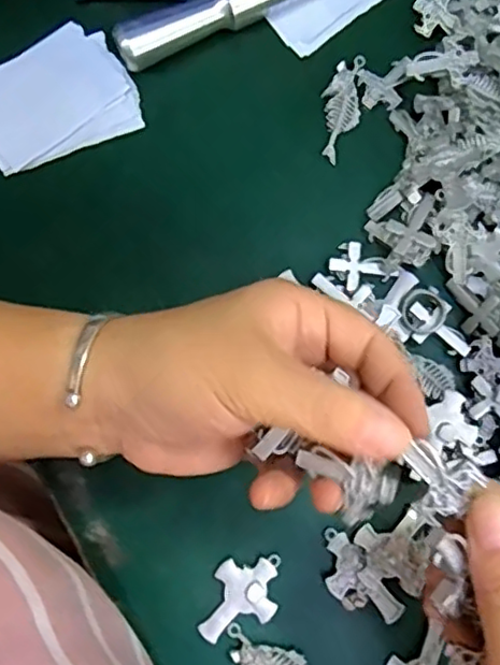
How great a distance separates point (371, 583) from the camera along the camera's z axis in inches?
11.84

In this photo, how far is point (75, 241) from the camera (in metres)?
0.32

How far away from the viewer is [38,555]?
232 mm

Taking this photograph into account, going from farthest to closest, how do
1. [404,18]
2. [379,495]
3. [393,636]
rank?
[404,18] > [393,636] > [379,495]

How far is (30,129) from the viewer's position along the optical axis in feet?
1.10

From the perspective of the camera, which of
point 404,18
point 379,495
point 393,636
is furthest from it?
point 404,18

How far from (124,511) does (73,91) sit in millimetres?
212

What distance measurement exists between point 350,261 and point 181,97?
0.412 ft

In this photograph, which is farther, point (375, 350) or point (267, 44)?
point (267, 44)

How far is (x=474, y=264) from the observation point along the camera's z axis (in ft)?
1.03

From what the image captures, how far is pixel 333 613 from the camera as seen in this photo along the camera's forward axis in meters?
0.30

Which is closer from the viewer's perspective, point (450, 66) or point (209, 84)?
point (450, 66)

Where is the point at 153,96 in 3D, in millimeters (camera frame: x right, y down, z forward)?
(-51, -124, 344)

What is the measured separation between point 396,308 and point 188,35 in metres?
0.17

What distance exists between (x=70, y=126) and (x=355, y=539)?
9.75 inches

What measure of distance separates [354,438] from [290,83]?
0.21 meters

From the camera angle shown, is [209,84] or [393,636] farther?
[209,84]

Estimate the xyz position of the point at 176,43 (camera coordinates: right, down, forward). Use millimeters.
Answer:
(-37, -148, 333)

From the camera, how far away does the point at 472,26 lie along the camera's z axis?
1.046 ft

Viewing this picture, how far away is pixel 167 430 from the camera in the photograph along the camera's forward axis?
23.2 cm

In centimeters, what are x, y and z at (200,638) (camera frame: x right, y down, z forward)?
(-2.2, 13.8, 30.4)

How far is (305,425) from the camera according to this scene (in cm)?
21.1

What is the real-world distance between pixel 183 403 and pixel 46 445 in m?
0.06
